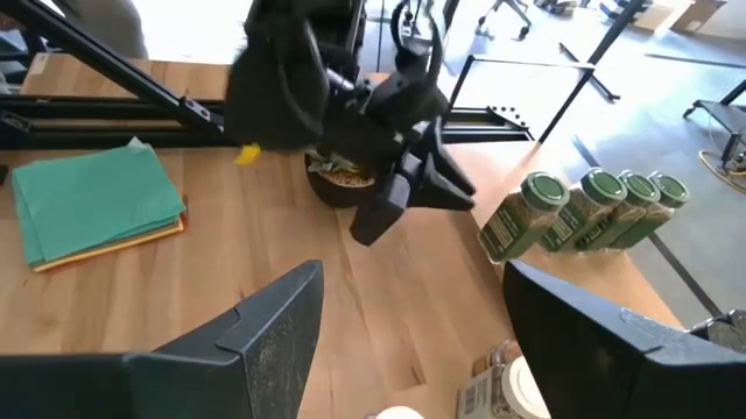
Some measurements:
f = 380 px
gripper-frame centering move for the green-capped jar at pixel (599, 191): 8.3 inches right, 2.3 inches down
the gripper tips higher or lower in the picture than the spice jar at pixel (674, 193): lower
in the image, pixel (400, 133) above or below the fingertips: above
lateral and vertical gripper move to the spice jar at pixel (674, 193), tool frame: 11.9 inches right, 2.7 inches down
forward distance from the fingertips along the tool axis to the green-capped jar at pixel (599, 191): 10.4 inches
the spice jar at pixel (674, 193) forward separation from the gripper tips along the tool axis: 11.2 inches
